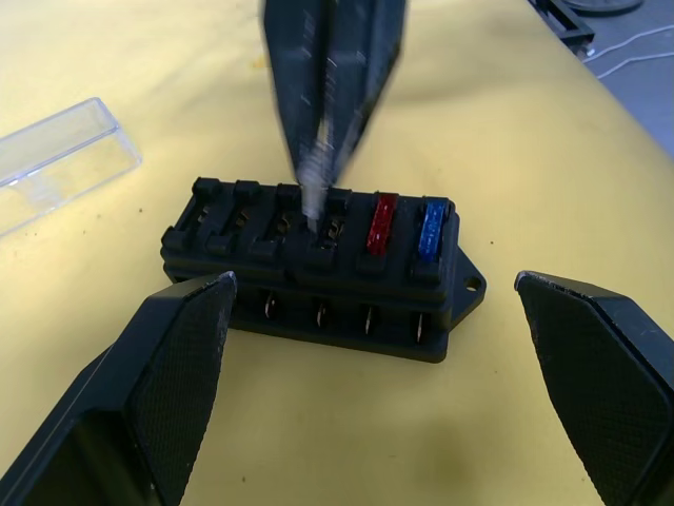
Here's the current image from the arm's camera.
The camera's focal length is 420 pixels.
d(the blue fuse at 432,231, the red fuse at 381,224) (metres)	0.015
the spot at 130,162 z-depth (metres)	0.203
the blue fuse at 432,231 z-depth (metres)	0.122
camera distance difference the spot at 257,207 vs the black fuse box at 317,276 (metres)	0.021
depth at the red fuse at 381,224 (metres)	0.127
